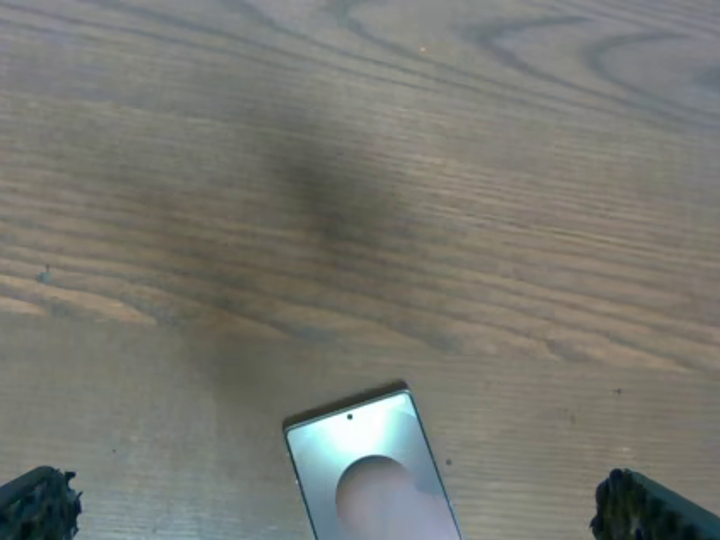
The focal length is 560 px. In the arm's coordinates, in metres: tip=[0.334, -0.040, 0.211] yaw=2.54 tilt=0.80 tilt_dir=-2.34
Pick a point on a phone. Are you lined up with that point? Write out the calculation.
Phone: at (383, 522)
Where the gripper would land if lowered straight down: (269, 498)
Offset right in the image ≈ 0.061 m
Offset up in the image ≈ -0.011 m
Image right, in the arm's axes = (cos(yaw), sin(yaw)) = (cos(2.54), sin(2.54)) = (-0.824, 0.566)
Image up, in the arm's axes = (-sin(yaw), cos(yaw)) = (-0.566, -0.824)
Move = offset right × image right + offset up × image up = 0.061 × (-0.824, 0.566) + (-0.011) × (-0.566, -0.824) = (-0.044, 0.044) m
Target = tip + move = (0.334, -0.040) + (-0.044, 0.044) = (0.290, 0.004) m
Distance to move = √((-0.044)² + 0.044²) = 0.062 m
Lined up (within 0.02 m)? 0.062 ≥ 0.02, so no
